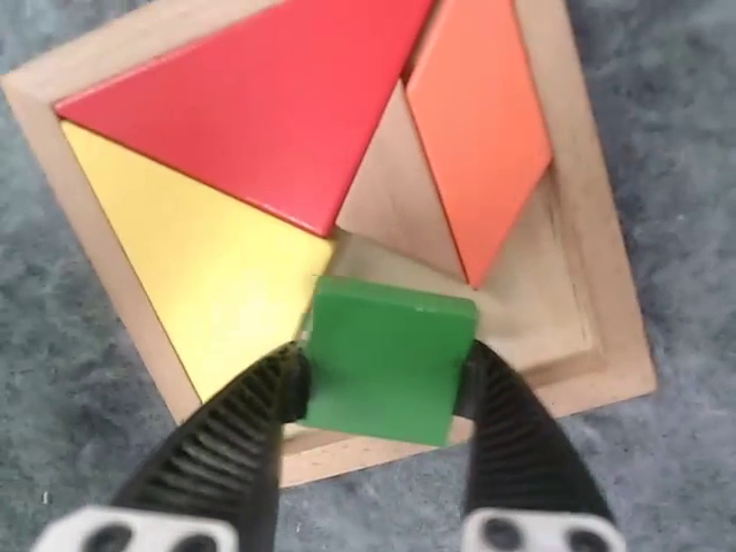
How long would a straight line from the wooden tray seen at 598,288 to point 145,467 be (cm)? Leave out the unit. 10.1
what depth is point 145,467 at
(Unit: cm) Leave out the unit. 8.4
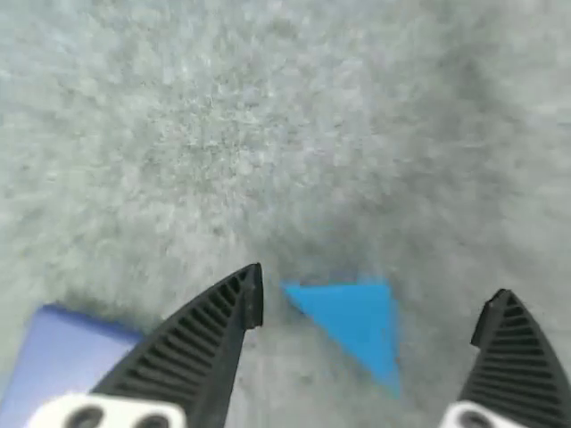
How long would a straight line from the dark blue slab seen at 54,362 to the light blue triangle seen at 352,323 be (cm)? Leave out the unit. 9.5
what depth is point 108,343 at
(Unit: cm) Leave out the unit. 12.7
